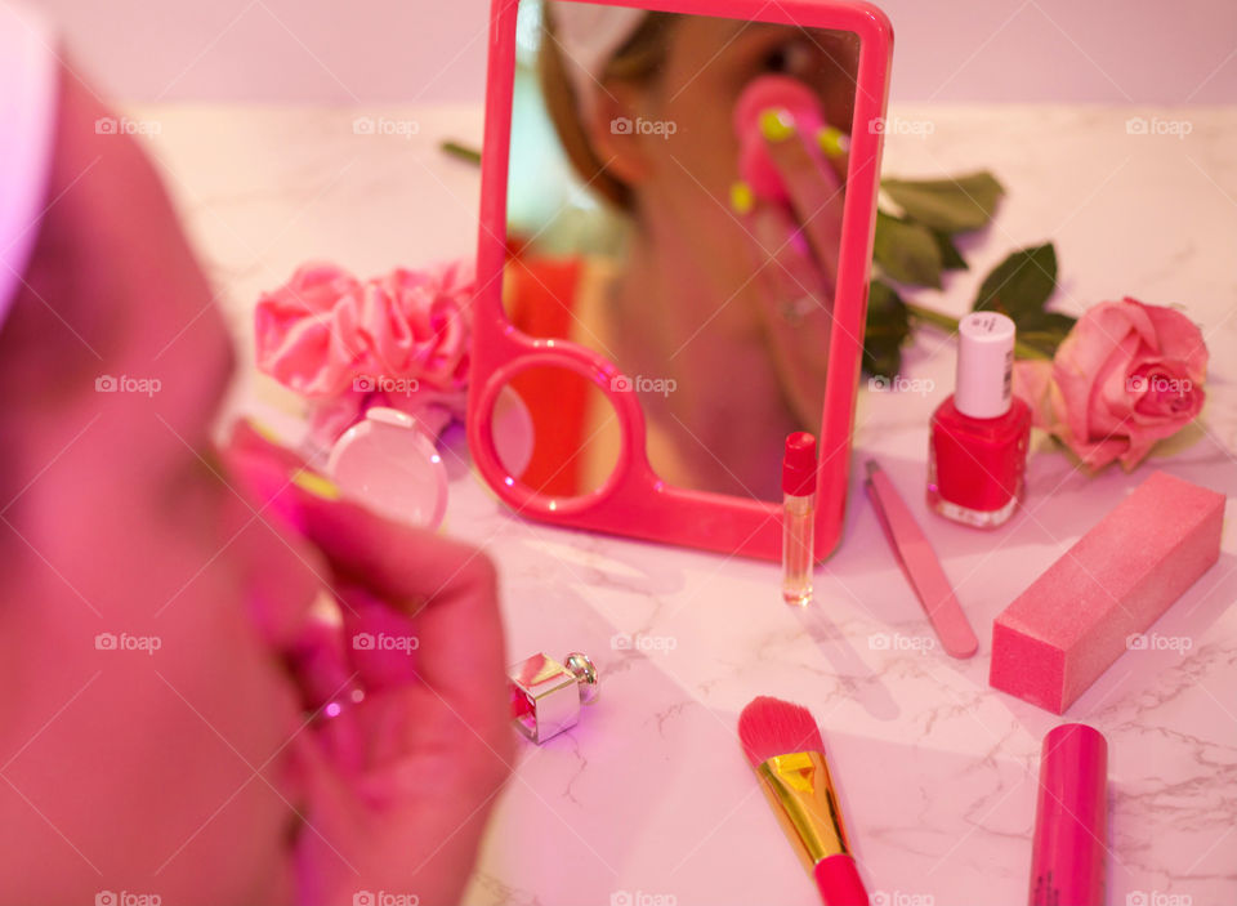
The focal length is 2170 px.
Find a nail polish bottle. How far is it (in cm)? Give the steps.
Position in the image: (979, 428)
Opposite edges: (972, 523), (990, 312)
Size in pixels = sqrt((990 - 972)^2 + (523 - 312)^2) = 212 px
Real size ≈ 7.3 cm
Depth = focal length * real size / size in pixels = 2170 * 7.3 / 212 = 74.7 cm
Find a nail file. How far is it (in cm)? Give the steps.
Position in the image: (1104, 590)
Opposite edges: (999, 688), (1208, 490)
Size in pixels = sqrt((1208 - 999)^2 + (688 - 490)^2) = 288 px
Real size ≈ 9.3 cm
Depth = focal length * real size / size in pixels = 2170 * 9.3 / 288 = 70.1 cm
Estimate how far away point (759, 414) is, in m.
0.74
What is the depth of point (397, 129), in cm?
99.9
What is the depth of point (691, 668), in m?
0.72
